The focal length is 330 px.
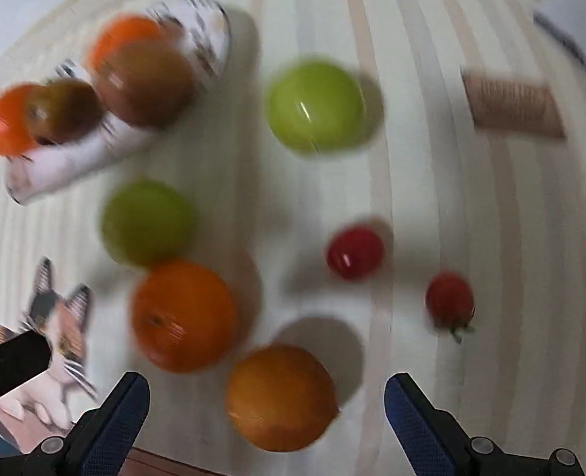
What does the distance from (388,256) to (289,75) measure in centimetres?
11.2

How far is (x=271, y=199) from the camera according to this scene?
20.0cm

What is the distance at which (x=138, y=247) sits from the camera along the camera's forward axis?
0.536 feet

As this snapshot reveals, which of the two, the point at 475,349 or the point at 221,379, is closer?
the point at 475,349

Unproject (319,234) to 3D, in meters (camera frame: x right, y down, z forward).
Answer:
(0.015, -0.002, 0.190)

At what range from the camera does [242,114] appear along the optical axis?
0.710 feet

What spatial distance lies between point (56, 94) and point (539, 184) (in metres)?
0.342

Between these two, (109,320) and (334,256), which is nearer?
(334,256)

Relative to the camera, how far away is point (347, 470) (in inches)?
6.28

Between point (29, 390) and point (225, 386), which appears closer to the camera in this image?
point (225, 386)

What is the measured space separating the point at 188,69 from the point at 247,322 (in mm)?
170

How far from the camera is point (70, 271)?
0.235 metres

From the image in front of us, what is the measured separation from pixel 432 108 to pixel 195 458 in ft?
0.921

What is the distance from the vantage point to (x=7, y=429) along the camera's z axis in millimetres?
240

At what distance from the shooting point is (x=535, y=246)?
6.23 inches

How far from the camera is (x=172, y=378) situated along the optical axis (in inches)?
7.71

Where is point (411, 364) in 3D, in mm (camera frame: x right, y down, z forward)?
(67, 67, 165)

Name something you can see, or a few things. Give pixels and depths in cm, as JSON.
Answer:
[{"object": "patterned oval plate", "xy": [76, 167], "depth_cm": 24.0}, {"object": "brown card", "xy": [515, 106], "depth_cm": 17.4}]
